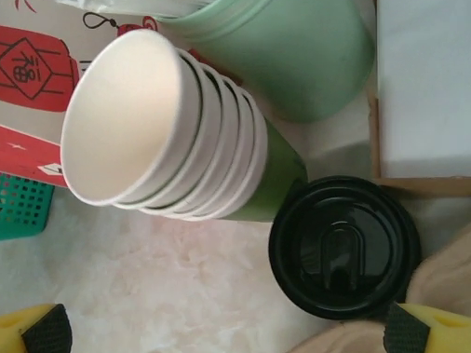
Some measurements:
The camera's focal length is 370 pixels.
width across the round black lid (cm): 8.9
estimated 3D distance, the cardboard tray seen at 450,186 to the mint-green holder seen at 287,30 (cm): 13.1
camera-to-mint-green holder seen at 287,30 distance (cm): 20.9
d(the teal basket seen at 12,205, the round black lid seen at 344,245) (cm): 41.0
